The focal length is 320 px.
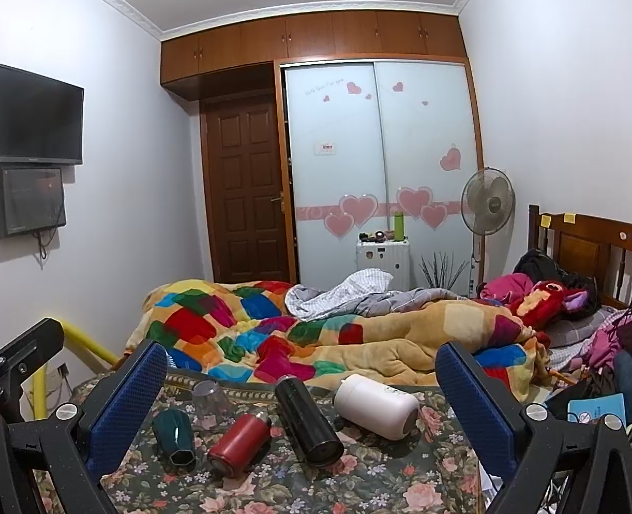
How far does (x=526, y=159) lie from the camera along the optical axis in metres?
1.530

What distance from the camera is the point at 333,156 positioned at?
2.268 m

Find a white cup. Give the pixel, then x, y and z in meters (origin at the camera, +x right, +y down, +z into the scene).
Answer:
[375, 406], at (0.096, 0.234, 0.461)

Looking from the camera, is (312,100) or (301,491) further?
(312,100)

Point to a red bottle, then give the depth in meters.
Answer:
(238, 442), 0.416 meters

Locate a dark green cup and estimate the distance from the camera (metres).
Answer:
[174, 437], 0.416 metres

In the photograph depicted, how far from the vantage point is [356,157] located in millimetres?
2255

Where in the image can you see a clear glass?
(210, 401)

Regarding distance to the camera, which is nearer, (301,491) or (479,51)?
(301,491)

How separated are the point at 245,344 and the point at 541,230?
1559 mm

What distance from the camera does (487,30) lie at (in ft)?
5.069

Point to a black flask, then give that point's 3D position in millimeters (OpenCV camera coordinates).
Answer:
(308, 421), at (-9, 255, 452)

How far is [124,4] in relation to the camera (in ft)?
4.569

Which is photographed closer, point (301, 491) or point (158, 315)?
point (301, 491)

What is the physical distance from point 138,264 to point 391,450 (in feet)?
6.688

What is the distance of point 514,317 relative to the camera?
827mm

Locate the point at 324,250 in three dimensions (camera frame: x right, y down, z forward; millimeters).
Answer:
(64, -46, 2402)

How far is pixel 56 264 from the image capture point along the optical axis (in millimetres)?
1172

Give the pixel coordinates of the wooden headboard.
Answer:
[619,249]

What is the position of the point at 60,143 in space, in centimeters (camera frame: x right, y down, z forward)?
(-121.3, -54.4, 109.4)

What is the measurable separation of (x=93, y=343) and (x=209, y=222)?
1.868m

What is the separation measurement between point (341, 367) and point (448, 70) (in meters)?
2.343

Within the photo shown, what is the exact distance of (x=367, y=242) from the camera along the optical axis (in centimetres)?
207.0
